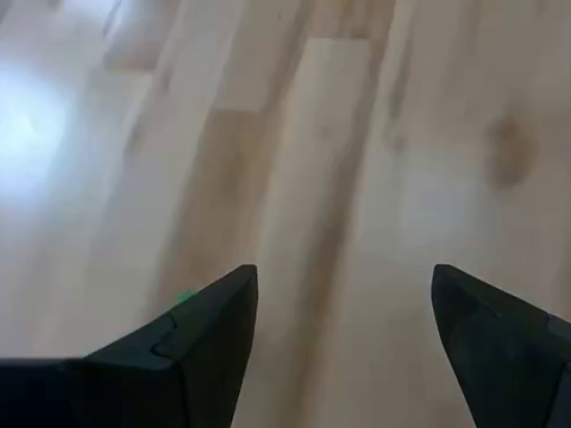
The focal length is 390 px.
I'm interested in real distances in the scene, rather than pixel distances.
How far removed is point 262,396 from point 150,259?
0.09m

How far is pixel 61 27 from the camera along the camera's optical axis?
0.27 metres

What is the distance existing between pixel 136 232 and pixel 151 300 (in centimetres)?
3.7

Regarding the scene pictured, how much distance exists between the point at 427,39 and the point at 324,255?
0.407ft

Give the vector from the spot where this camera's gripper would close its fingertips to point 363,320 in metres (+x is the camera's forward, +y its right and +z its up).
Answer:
(0.053, 0.015, -0.025)

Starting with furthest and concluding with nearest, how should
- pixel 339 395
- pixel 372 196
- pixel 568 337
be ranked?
pixel 372 196 → pixel 339 395 → pixel 568 337

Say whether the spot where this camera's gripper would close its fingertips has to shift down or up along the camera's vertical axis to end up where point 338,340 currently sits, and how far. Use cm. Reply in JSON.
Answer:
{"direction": "down", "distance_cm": 3.4}

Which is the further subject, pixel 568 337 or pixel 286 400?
pixel 286 400

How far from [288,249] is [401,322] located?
0.195 ft

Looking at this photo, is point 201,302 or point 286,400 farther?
point 286,400

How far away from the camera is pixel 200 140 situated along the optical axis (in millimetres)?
210

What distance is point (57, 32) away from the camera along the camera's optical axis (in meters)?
0.27

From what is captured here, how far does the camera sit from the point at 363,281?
0.17 meters

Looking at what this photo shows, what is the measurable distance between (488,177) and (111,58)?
8.94 inches

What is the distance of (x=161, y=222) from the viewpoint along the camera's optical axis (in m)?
0.20

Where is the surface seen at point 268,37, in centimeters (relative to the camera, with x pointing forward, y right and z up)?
(22.0, -0.9, 10.0)

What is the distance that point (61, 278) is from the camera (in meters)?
0.20

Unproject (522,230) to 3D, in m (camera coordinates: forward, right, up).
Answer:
(0.155, 0.101, -0.007)

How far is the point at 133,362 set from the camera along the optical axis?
5.8cm

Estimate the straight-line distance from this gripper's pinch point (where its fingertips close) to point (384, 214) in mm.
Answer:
73

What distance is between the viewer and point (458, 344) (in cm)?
8.9

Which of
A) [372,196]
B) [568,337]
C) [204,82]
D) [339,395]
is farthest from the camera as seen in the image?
[204,82]

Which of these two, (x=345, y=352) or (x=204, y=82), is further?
(x=204, y=82)

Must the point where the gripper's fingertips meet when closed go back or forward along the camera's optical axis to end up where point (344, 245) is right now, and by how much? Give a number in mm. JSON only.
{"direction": "forward", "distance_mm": 65}

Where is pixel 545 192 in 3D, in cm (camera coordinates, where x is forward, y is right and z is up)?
(15.7, 11.2, 1.0)

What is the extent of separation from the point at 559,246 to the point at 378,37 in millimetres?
135

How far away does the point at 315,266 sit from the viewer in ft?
0.57
